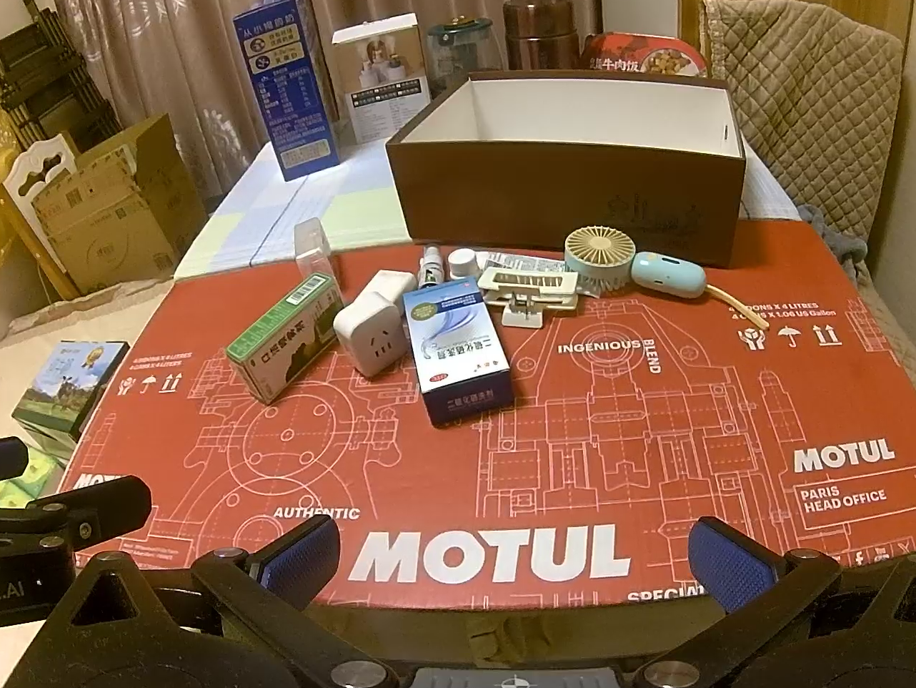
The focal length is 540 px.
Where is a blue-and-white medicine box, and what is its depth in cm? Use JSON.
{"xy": [461, 352], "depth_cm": 38.5}
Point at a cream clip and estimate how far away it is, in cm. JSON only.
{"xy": [527, 288], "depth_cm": 43.5}
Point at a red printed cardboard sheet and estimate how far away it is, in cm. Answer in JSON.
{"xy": [588, 470], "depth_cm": 35.6}
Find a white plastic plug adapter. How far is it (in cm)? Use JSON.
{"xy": [371, 335], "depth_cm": 41.1}
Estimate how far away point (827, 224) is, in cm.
91.1
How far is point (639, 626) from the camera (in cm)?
30.2
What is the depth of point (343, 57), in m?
0.658
